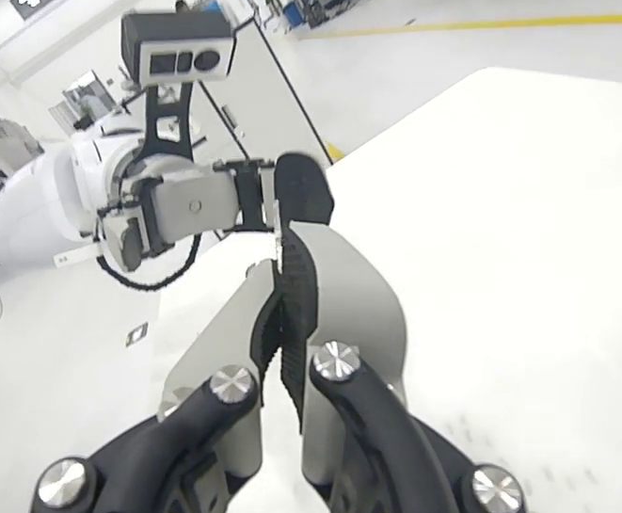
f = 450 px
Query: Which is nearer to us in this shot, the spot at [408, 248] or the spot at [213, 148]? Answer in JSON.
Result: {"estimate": "spot at [408, 248]"}
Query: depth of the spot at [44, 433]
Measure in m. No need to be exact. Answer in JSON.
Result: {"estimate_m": 2.1}
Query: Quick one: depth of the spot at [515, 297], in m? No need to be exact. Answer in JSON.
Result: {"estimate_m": 0.3}
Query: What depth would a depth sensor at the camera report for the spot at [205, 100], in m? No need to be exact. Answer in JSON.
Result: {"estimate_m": 2.1}
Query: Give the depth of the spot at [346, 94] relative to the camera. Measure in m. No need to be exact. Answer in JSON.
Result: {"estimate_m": 3.5}
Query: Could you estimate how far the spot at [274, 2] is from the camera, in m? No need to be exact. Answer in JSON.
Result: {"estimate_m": 5.9}
